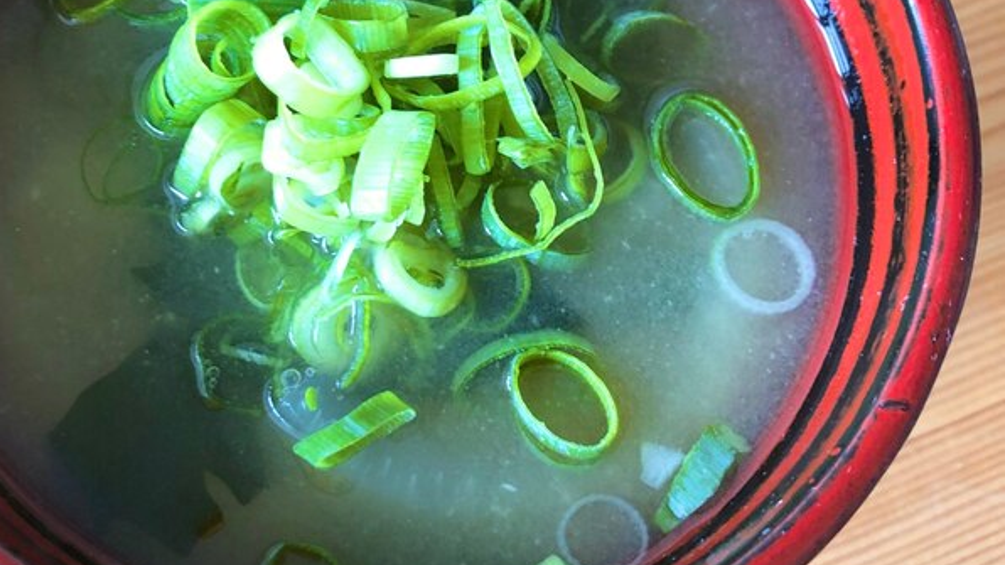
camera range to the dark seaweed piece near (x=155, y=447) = 0.18 m
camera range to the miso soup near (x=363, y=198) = 0.18 m
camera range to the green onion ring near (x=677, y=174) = 0.19 m
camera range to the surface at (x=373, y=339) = 0.19 m
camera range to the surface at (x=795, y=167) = 0.20 m
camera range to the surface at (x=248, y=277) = 0.19 m
